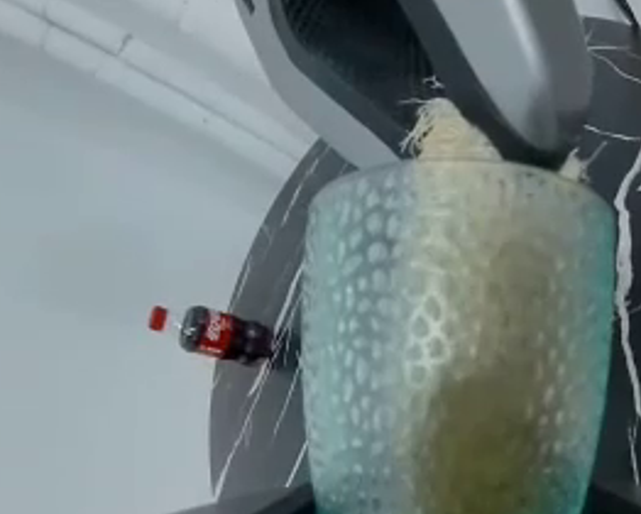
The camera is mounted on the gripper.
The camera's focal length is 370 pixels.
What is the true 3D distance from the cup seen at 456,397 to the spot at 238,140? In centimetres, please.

around 80 cm

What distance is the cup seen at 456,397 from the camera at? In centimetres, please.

around 5 cm

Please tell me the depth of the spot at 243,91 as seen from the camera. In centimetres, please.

around 70 cm

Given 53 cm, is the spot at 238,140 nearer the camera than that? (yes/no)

no

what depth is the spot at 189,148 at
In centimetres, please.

around 101 cm

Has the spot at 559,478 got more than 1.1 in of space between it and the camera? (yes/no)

yes

